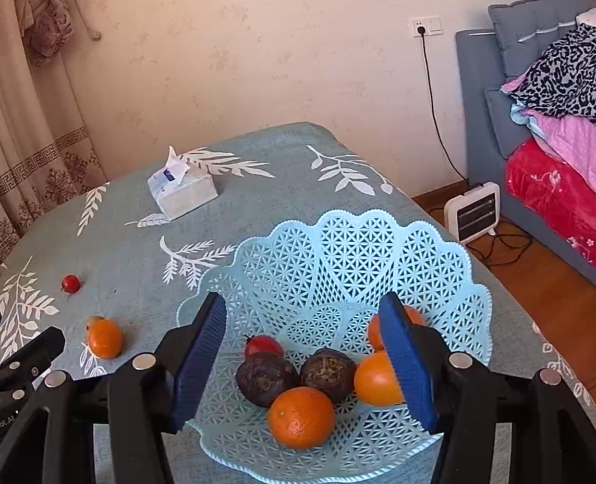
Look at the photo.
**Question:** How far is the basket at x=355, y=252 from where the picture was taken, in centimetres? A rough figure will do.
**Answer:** The basket at x=355, y=252 sits about 27 centimetres away.

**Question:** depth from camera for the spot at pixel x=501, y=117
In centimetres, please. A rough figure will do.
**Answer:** That's 113 centimetres.

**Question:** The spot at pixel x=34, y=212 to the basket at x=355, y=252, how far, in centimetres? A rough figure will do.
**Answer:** 88 centimetres

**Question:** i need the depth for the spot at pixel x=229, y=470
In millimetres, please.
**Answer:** I'd say 166 millimetres.

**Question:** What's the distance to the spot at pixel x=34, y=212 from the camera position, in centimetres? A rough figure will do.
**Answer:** I'd say 67 centimetres.

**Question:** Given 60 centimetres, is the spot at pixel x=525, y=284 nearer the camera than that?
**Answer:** No

